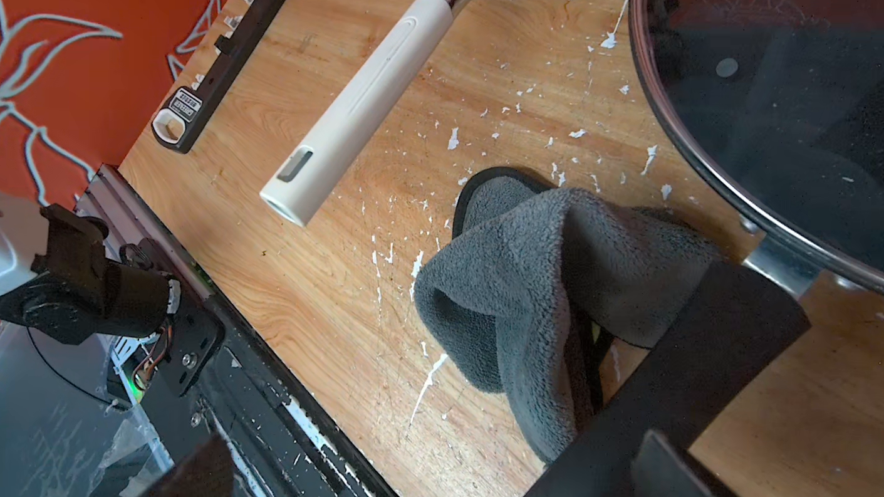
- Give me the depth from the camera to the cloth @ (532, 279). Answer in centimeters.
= 18.1
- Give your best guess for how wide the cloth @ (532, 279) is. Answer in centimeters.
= 13.9
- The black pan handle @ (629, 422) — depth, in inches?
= 6.1
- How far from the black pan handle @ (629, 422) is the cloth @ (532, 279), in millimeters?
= 61
